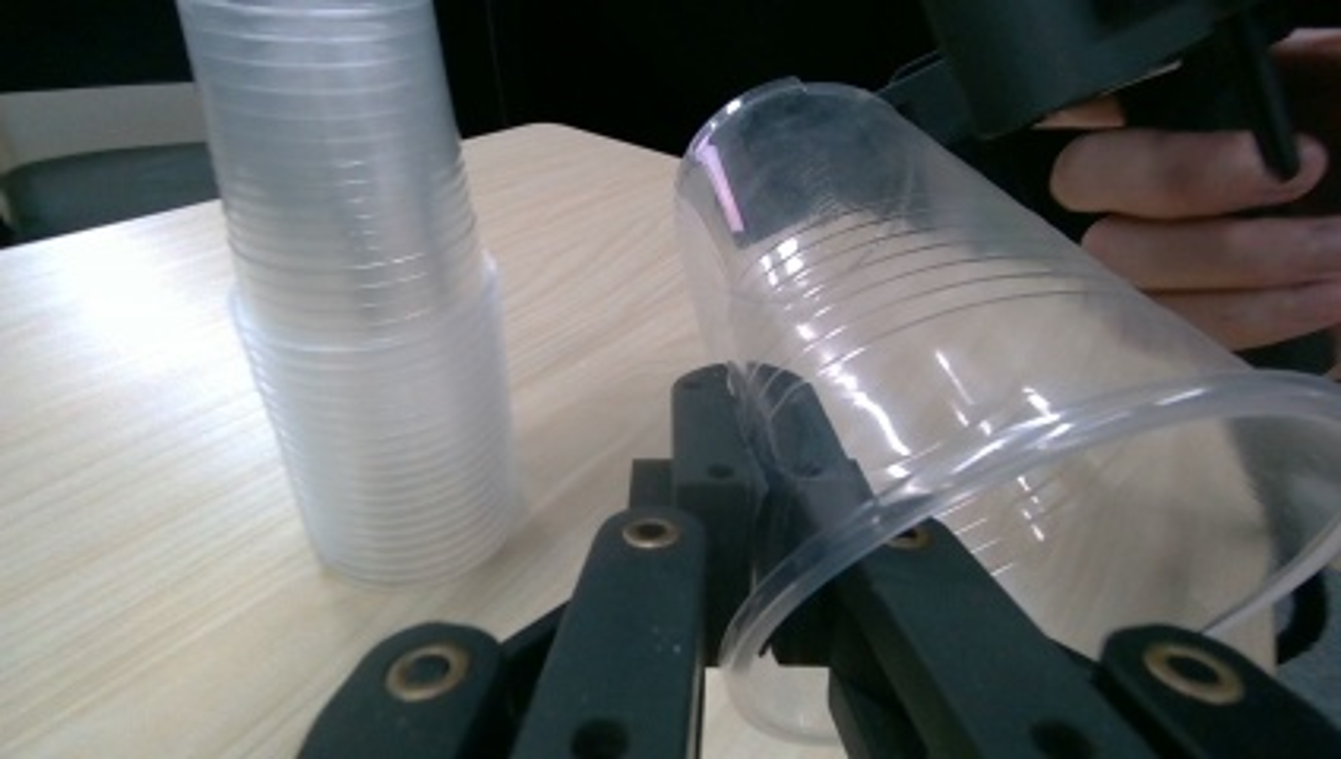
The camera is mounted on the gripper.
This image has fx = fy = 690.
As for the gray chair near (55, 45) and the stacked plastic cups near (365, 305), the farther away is the gray chair.
